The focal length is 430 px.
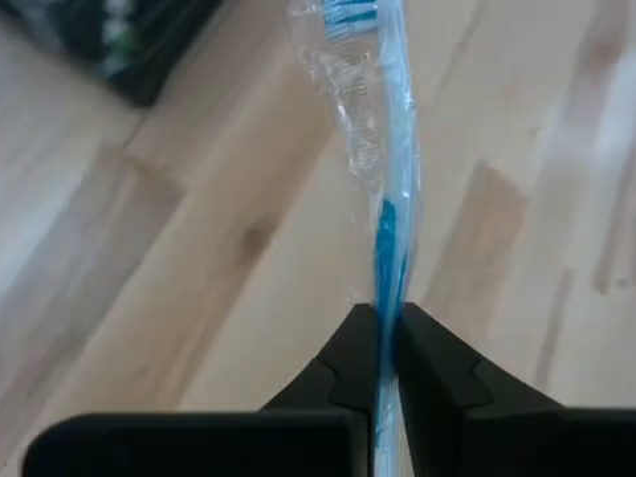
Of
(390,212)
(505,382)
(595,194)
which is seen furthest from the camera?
(595,194)

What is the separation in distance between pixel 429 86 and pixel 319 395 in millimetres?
238

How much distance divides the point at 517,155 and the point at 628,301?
13.6 cm

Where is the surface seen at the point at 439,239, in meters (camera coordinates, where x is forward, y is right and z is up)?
(0.240, 0.069, 0.000)

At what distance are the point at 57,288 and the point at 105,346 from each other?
29 millimetres

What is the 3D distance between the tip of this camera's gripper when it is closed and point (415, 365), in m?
0.03

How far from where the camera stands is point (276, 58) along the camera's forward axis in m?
0.22

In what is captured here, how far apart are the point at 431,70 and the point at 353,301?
15.1 centimetres

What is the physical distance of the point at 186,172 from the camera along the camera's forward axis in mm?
198

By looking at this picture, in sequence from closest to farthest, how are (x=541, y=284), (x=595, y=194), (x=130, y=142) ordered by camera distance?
(x=130, y=142) < (x=541, y=284) < (x=595, y=194)

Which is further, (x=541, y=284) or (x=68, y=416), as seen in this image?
(x=541, y=284)

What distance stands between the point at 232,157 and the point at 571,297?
230 millimetres

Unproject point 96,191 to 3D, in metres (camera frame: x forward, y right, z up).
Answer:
(0.183, -0.091, 0.019)

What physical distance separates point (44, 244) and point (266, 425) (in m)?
0.17

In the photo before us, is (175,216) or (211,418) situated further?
(175,216)

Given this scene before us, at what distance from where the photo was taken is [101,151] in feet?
0.61

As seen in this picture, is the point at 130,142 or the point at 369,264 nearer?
the point at 130,142

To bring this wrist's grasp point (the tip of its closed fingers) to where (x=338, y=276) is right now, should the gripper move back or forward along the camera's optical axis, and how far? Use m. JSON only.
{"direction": "forward", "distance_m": 0.106}

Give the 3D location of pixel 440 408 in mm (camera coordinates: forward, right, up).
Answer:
(65, 19, -26)

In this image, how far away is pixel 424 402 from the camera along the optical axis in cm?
7.3

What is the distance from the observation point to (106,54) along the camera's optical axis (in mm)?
184

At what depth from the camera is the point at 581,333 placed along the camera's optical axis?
0.877 ft

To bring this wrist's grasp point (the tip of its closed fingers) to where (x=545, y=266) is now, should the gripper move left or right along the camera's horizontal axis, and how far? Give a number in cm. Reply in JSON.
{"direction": "right", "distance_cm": 12.9}

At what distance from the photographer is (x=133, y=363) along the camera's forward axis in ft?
0.58

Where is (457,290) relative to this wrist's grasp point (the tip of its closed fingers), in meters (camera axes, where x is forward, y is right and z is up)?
(0.130, 0.062, -0.010)

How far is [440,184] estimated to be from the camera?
0.25 m

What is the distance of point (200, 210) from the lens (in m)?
0.20
